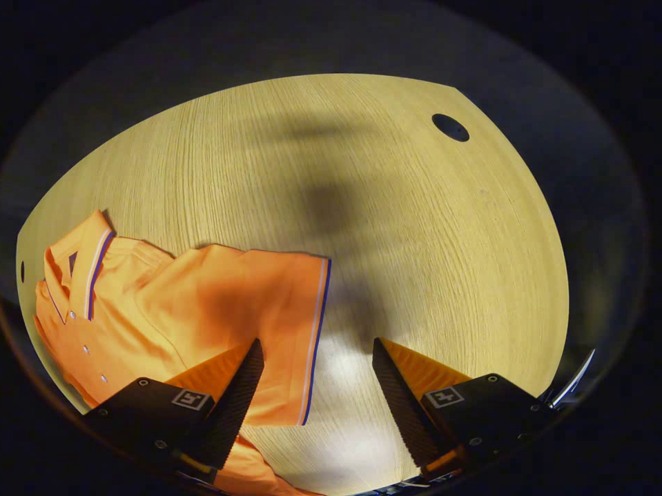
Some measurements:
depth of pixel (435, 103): 23.0 cm.
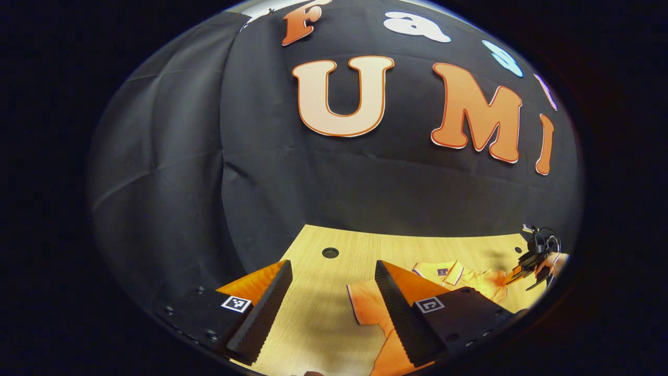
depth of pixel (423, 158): 40.9 cm.
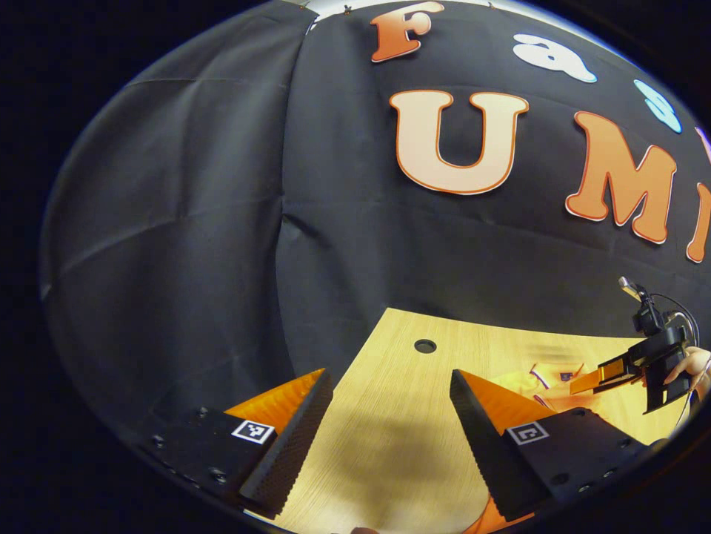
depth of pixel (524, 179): 30.5 cm.
